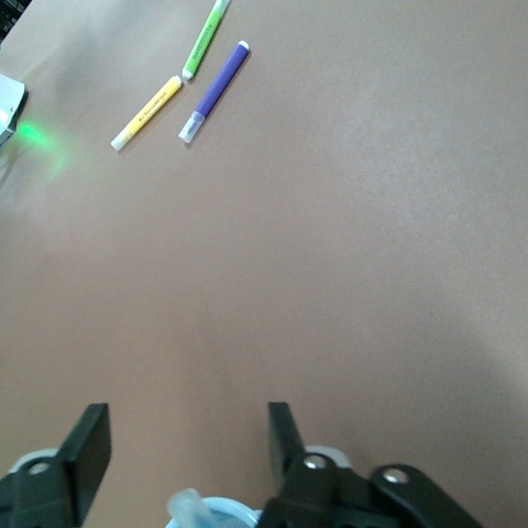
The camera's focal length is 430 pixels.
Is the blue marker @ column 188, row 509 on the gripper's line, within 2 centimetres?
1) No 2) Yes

1)

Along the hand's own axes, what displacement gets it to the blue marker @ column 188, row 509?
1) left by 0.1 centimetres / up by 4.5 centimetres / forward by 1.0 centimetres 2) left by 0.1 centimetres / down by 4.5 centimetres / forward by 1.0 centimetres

2)

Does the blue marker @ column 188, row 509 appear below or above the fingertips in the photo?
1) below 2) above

1)

